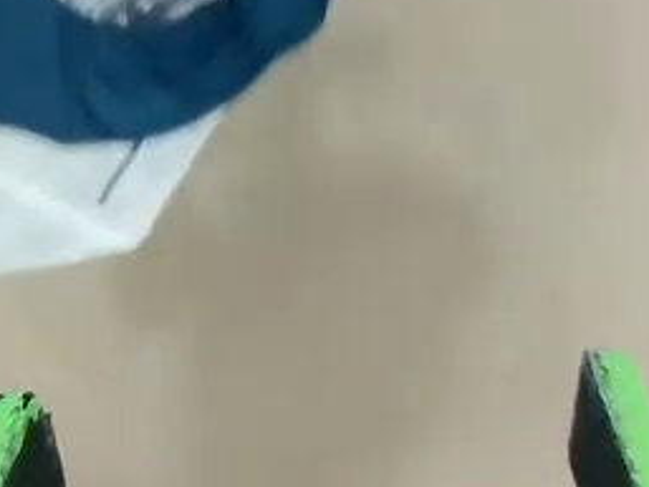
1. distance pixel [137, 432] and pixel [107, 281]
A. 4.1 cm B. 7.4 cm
B
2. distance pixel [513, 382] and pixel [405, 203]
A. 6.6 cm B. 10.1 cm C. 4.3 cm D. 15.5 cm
B
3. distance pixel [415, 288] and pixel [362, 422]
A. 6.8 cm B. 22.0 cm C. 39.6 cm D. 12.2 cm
A
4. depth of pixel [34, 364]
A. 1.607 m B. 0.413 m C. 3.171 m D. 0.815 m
B
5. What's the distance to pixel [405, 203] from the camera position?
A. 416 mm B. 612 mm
A
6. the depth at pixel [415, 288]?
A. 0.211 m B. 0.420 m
B
